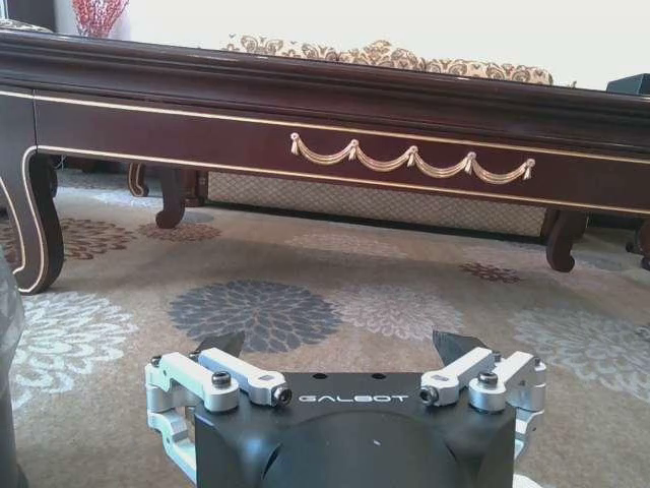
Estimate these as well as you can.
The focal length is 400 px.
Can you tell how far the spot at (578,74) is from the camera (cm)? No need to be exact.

Roughly 259cm from the viewpoint.

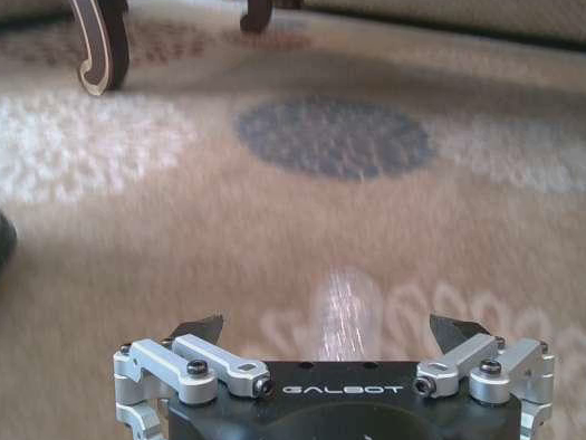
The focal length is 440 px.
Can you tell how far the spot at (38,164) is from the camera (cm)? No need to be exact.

Roughly 64cm from the viewpoint.

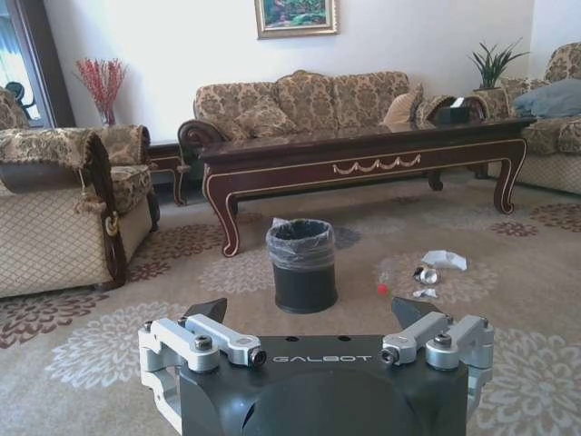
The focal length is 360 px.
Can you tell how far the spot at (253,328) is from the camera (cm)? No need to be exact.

Roughly 115cm from the viewpoint.

